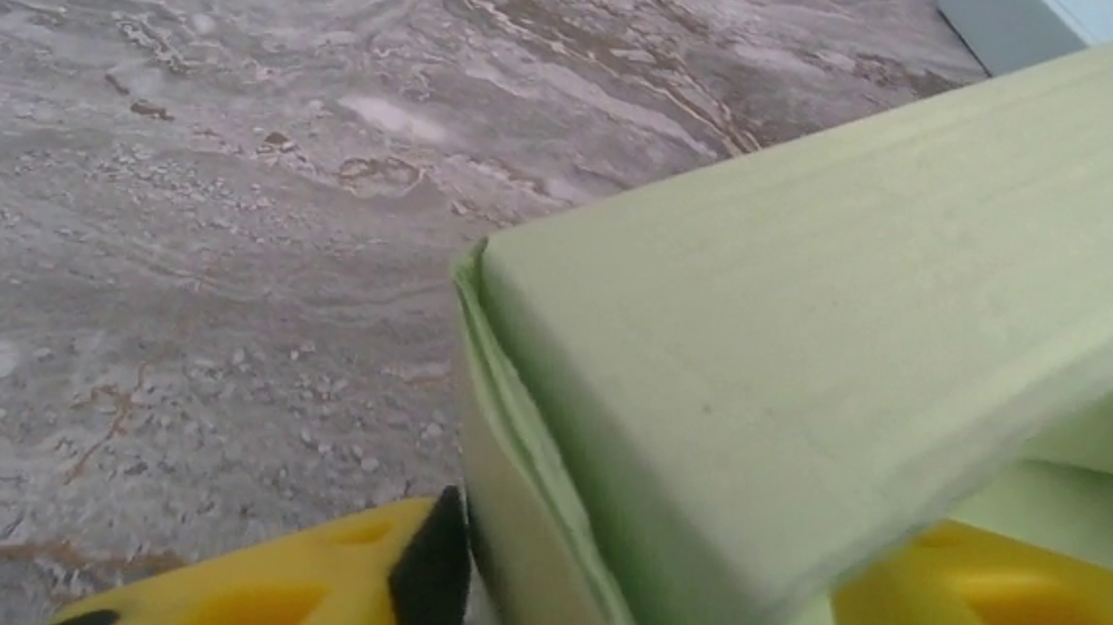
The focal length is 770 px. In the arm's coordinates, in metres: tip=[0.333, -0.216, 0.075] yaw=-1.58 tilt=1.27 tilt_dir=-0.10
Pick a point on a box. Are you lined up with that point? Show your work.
Box: at (836, 350)
Spot straight below the gripper: (641, 540)
Error right in the image: about 0.013 m
Error up in the image: about 0.008 m
Image right, in the arm's axes = (cos(yaw), sin(yaw)) = (cos(-1.58), sin(-1.58)) = (-0.009, -1.000)
Image up, in the arm's axes = (-sin(yaw), cos(yaw)) = (1.000, -0.009)
Move = error right * image right + error up * image up = 0.013 * (-0.009, -1.000) + 0.008 * (1.000, -0.009) = (0.008, -0.013) m
Goal = tip + move = (0.333, -0.216) + (0.008, -0.013) = (0.341, -0.229) m
Distance to move = sqrt(0.008^2 + (-0.013)^2) = 0.015 m
Lined up (within 0.02 m)? 0.015 < 0.02, so yes
